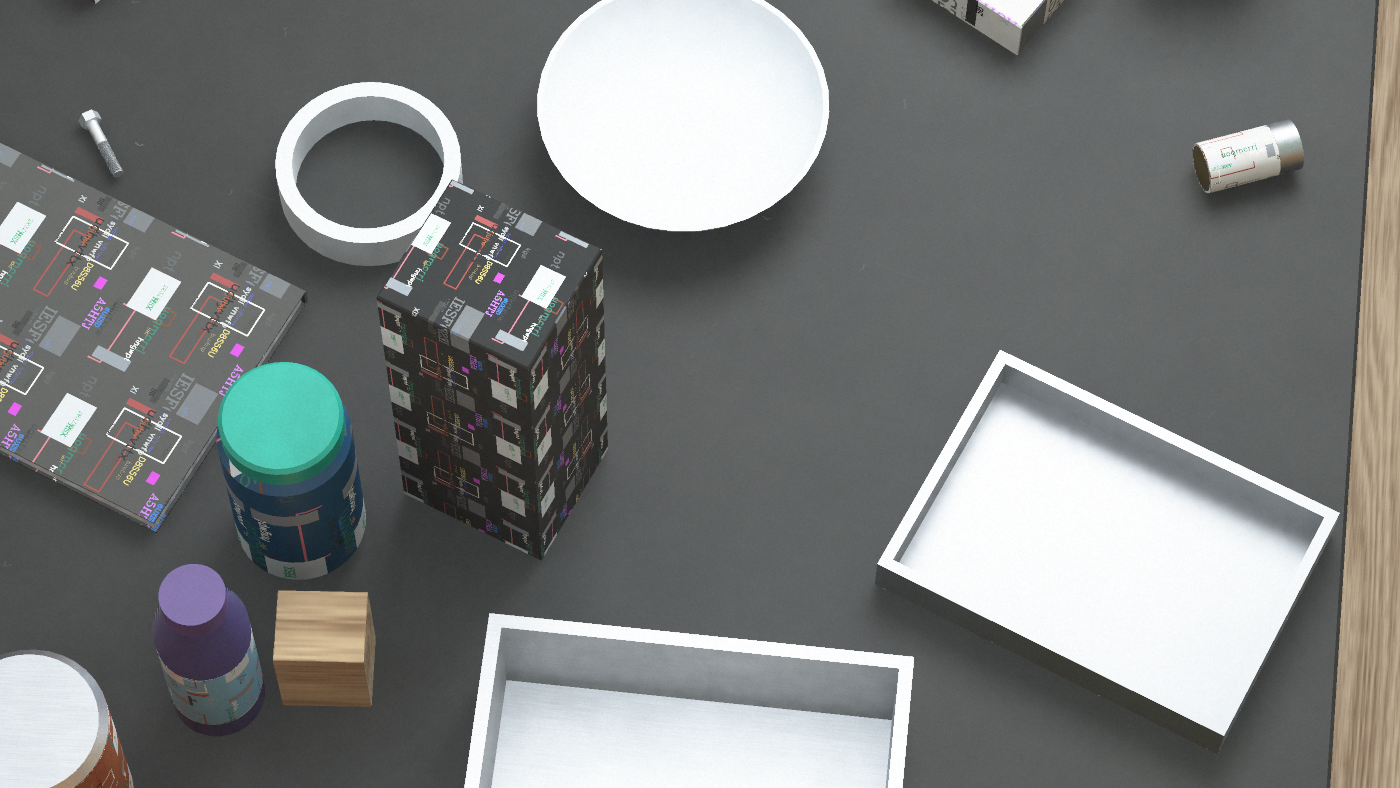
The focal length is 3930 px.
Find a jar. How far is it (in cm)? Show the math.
Location: (291, 470)
Edge pixels: (226, 483), (356, 457)
Size in the image = sqrt((356 - 226)^2 + (483 - 457)^2) = 133 px
True size: about 6.0 cm
Depth = focal length * true size / size in the image = 3930 * 6.0 / 133 = 177.3 cm
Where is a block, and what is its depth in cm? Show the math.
Location: (324, 648)
Edge pixels: (274, 647), (374, 649)
Size in the image = sqrt((374 - 274)^2 + (649 - 647)^2) = 100 px
True size: about 4.6 cm
Depth = focal length * true size / size in the image = 3930 * 4.6 / 100 = 180.8 cm
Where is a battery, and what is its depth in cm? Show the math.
Location: (1248, 156)
Edge pixels: (1195, 170), (1301, 142)
Size in the image = sqrt((1301 - 1195)^2 + (170 - 142)^2) = 110 px
True size: about 5.5 cm
Depth = focal length * true size / size in the image = 3930 * 5.5 / 110 = 196.5 cm
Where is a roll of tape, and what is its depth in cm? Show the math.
Location: (341, 114)
Edge pixels: (303, 241), (422, 96)
Size in the image = sqrt((422 - 303)^2 + (241 - 96)^2) = 188 px
True size: about 9.6 cm
Depth = focal length * true size / size in the image = 3930 * 9.6 / 188 = 200.7 cm
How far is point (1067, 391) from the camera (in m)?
1.903
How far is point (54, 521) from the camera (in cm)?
189.4
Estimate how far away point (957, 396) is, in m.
1.927
